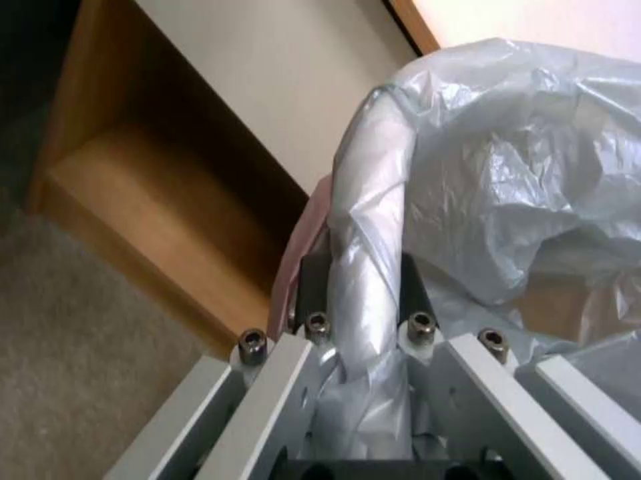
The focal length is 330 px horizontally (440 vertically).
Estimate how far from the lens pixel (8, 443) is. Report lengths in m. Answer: 0.301 m
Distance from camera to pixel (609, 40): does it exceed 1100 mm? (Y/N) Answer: N
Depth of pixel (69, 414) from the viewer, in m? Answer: 0.340 m
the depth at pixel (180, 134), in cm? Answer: 54.7 cm
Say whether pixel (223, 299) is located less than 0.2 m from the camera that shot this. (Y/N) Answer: N
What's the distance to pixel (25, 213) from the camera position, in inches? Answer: 15.4 in
